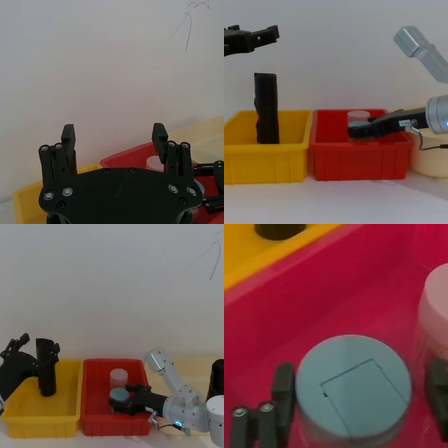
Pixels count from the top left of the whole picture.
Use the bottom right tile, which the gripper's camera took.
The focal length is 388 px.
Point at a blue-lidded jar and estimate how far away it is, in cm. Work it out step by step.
Location: (352, 385)
Endpoints: (295, 385), (410, 393)
Apparent size = √((410 − 295)² + (393 − 385)²) = 115 px
Real size ≈ 5.0 cm
Distance = focal length × real size ÷ apparent size = 388 × 5.0 ÷ 115 = 16.9 cm
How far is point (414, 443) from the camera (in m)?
0.229
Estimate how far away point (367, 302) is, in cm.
30.6
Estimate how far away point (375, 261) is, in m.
0.303
